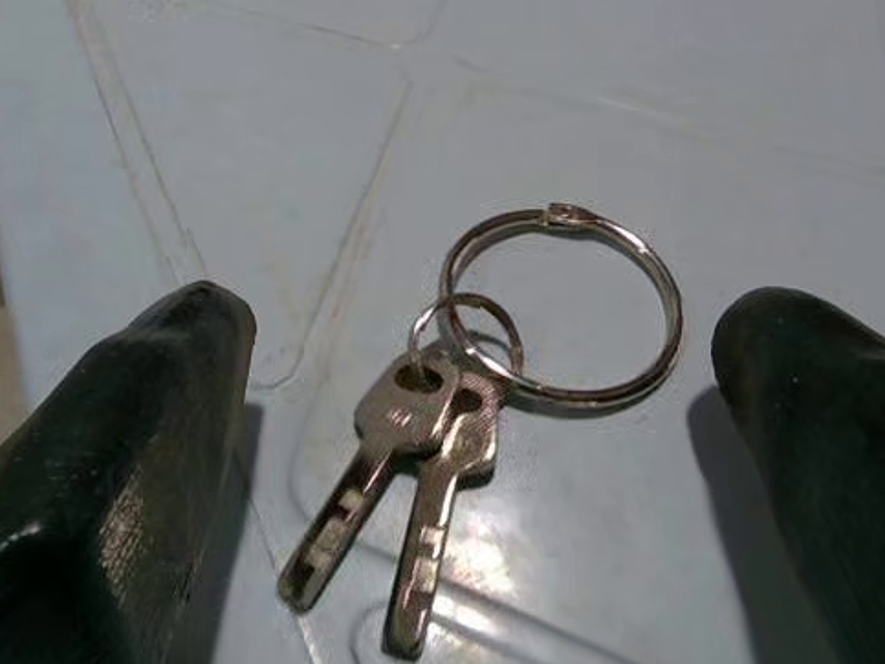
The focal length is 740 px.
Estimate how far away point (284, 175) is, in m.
0.141
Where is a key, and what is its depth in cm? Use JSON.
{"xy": [404, 415], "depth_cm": 10.8}
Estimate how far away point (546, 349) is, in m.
0.117
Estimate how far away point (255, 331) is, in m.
0.112
